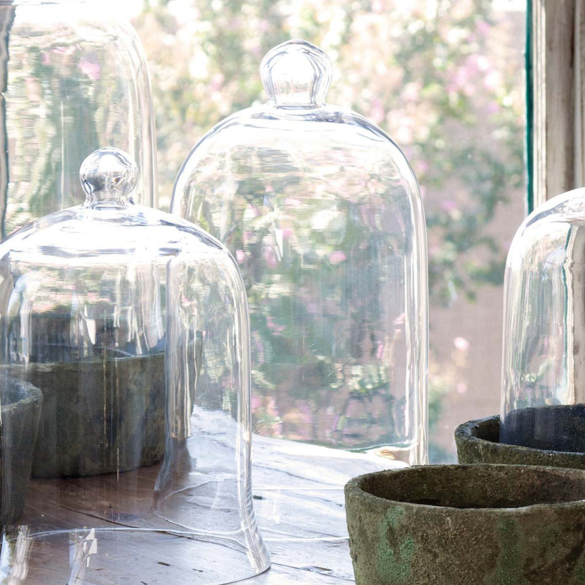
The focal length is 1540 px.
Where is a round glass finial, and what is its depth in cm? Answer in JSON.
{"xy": [297, 74], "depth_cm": 110.0}
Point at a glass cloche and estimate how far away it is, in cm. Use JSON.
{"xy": [319, 282], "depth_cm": 111.8}
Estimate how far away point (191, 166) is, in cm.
113.5
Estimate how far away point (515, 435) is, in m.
1.000
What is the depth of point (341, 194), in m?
1.124
